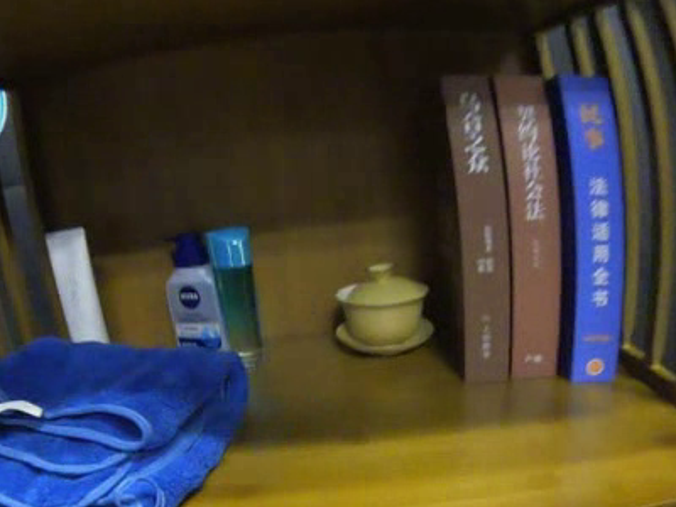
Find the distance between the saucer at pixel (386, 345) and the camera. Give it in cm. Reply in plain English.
Looks like 47.2 centimetres.

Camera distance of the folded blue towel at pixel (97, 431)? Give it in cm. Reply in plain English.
It's roughly 27.7 centimetres from the lens.

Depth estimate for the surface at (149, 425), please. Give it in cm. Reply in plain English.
Looks like 27.4 centimetres.

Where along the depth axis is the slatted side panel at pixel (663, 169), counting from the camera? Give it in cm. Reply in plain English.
The depth is 34.9 centimetres.

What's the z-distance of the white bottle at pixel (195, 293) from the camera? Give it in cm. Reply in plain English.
Roughly 49.2 centimetres from the viewpoint.

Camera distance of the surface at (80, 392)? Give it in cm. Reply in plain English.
Looks like 30.5 centimetres.

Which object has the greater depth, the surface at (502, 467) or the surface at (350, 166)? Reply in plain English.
That would be the surface at (350, 166).

